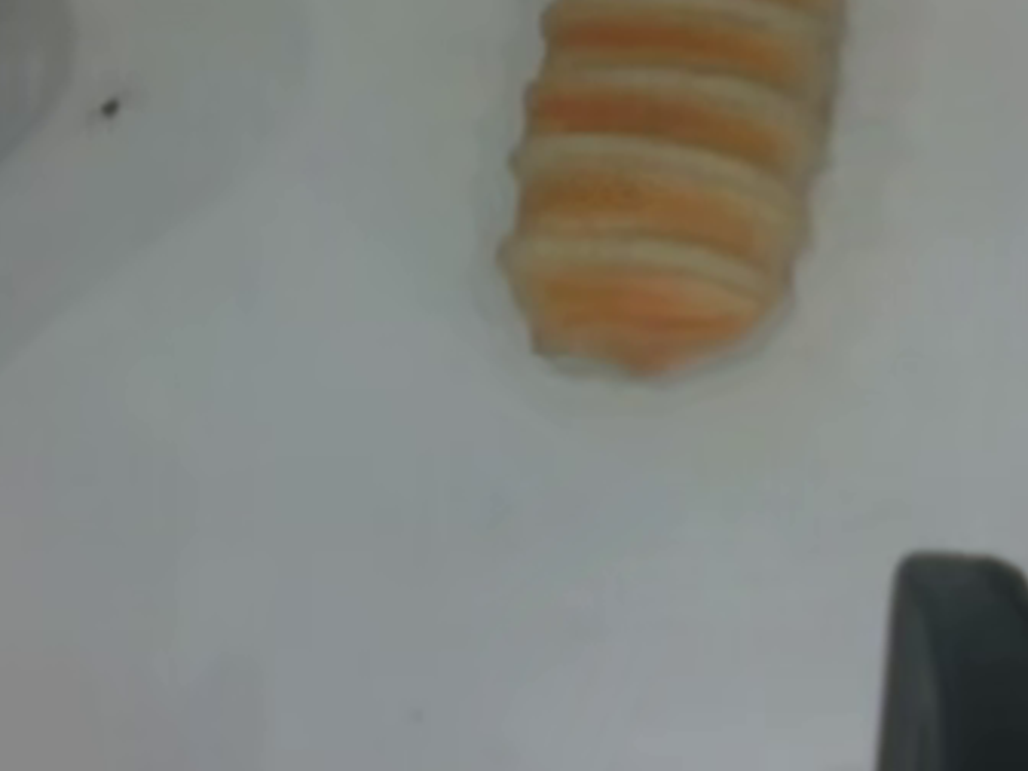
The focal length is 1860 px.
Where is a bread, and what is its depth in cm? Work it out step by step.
Pixel: (677, 102)
Edge pixels: (543, 25), (832, 81)
Size in the image = sqrt((832 - 543)^2 + (81 - 25)^2) = 294 px
True size ≈ 6.2 cm
Depth = focal length * true size / size in the image = 1860 * 6.2 / 294 = 39.2 cm
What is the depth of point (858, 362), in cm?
39.9
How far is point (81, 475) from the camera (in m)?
0.424
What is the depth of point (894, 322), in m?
0.400
